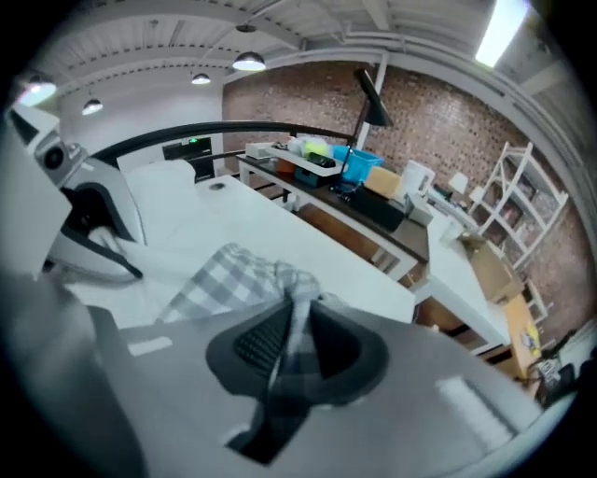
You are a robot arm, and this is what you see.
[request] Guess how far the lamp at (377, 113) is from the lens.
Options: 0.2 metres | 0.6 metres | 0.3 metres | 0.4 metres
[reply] 0.4 metres
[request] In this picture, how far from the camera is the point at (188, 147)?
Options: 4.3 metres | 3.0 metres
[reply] 4.3 metres
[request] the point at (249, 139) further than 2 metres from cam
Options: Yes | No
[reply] Yes
